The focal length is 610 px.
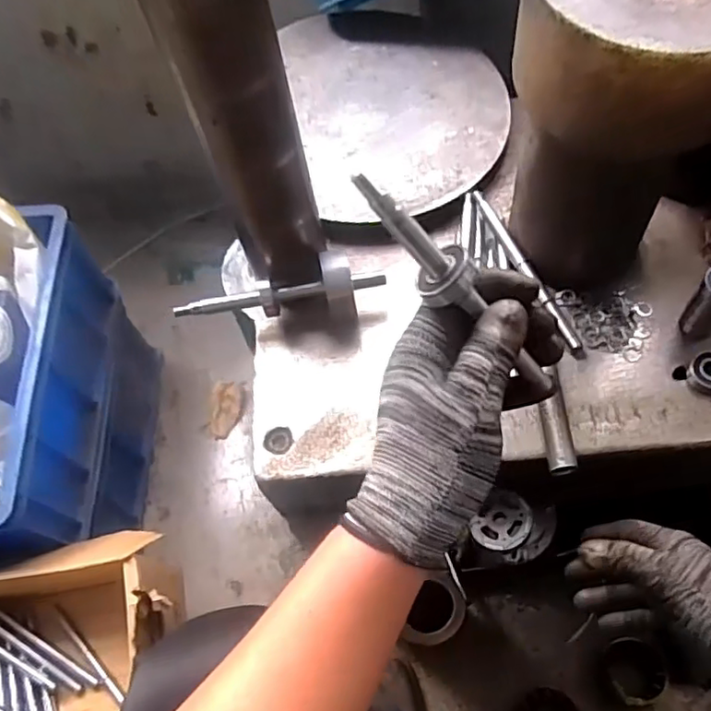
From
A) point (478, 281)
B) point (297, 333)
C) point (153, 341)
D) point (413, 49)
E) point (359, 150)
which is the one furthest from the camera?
point (153, 341)

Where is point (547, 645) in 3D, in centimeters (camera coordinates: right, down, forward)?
(26.3, 40.0, 75.5)

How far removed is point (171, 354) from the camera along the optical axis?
105.8 centimetres

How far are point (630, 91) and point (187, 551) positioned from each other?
78.1cm

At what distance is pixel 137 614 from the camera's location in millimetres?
625

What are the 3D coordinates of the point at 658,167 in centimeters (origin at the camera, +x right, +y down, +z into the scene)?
(23.2, -13.8, 46.3)

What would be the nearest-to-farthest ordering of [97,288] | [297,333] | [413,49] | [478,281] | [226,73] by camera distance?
[478,281] → [226,73] → [297,333] → [413,49] → [97,288]

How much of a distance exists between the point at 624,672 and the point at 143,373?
2.640ft

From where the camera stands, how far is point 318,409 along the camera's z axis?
0.487 meters

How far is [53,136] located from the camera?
1150 mm

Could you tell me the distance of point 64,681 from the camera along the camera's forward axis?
69.7cm

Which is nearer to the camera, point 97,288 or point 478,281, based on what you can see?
point 478,281

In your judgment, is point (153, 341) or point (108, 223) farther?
point (108, 223)

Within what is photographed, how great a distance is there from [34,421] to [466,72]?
0.575 meters

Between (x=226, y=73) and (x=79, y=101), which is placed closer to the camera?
(x=226, y=73)

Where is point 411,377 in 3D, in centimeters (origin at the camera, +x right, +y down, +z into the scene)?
(2.9, 1.3, 29.3)

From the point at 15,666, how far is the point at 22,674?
1.3 cm

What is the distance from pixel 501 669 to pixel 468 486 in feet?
1.983

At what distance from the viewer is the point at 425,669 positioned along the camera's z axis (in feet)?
2.458

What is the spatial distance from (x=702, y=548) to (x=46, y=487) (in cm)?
66.3

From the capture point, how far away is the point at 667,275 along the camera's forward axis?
1.677 ft

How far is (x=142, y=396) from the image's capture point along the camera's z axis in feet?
3.172

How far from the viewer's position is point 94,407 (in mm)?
838
